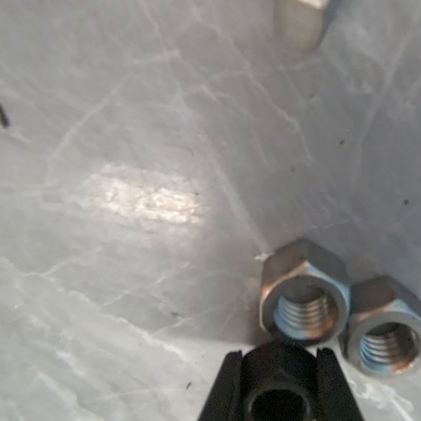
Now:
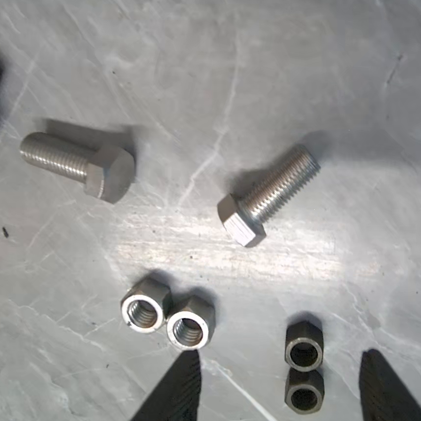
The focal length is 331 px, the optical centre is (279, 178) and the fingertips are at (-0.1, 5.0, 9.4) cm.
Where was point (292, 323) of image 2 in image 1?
out of view
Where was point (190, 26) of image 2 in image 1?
out of view
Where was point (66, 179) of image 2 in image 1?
out of view
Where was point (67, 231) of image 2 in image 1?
[149, 124]
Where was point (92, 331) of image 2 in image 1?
[169, 326]
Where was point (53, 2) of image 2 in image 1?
out of view
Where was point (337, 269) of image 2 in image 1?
out of view
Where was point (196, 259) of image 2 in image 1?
[415, 207]
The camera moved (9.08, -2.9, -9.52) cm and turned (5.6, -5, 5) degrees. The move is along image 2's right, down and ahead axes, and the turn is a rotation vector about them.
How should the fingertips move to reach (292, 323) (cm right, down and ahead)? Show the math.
Same point in image 1: out of view, so can't triangulate
Depth by eye: about 18.6 cm
Right of the camera: about 0.7 cm
Down from the camera: about 7.7 cm
From the fingertips = (right, down, depth) - fingertips = (0.7, 7.7, 18.6) - (-0.1, 5.0, 9.4) = (0.8, 2.7, 9.2) cm
If I closed now, would that point be between the fingertips? no
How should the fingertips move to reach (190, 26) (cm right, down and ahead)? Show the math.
Same point in image 1: out of view, so can't triangulate
Depth by eye: about 15.1 cm
Right of the camera: about -4.1 cm
Down from the camera: about -6.5 cm
From the fingertips = (right, down, depth) - fingertips = (-4.1, -6.5, 15.1) - (-0.1, 5.0, 9.4) = (-4.0, -11.5, 5.7) cm
If I closed now, would that point be between the fingertips? no
